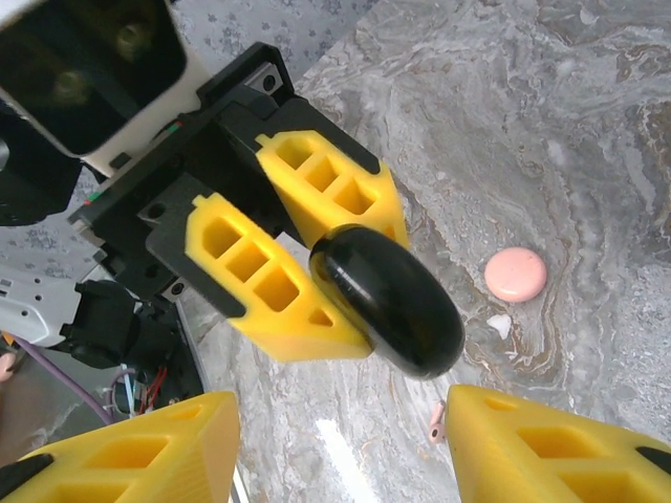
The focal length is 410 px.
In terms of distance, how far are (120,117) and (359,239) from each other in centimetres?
8.2

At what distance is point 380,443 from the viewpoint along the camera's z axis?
1.177 feet

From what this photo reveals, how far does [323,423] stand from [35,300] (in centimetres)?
31.0

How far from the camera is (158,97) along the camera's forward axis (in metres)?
0.134

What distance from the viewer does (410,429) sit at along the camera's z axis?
1.153ft

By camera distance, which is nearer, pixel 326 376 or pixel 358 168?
pixel 358 168

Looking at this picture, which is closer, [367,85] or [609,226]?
[609,226]

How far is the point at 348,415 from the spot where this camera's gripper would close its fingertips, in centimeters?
31.5

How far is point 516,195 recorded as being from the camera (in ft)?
1.304

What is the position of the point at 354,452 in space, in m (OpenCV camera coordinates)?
(0.016, 0.181, 0.367)

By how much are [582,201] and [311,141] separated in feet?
1.071

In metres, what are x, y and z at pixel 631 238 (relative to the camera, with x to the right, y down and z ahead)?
(0.239, -0.010, 0.329)

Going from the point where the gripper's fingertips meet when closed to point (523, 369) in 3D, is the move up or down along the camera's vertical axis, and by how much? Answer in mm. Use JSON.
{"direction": "down", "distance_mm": 60}

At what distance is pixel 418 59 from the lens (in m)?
0.557

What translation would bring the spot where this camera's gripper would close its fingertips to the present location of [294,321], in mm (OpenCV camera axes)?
(-12, -17, 13)

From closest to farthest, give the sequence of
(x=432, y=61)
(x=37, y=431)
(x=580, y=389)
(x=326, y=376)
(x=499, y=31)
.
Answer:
(x=580, y=389) < (x=326, y=376) < (x=499, y=31) < (x=432, y=61) < (x=37, y=431)

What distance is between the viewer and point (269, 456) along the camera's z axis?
1.338 feet

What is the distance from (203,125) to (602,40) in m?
0.468

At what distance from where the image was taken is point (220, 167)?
0.482 ft

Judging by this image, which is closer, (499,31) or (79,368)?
(499,31)

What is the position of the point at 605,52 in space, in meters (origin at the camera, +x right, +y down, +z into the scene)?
(0.275, -0.203, 0.416)

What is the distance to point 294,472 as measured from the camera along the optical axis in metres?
0.388

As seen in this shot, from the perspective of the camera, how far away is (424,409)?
0.353 m

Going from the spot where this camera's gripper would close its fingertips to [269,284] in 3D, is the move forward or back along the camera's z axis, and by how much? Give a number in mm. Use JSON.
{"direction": "forward", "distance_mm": 21}

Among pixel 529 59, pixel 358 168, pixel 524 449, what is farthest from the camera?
pixel 529 59

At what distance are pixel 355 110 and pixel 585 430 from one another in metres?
0.557

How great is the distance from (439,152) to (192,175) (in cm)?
37.8
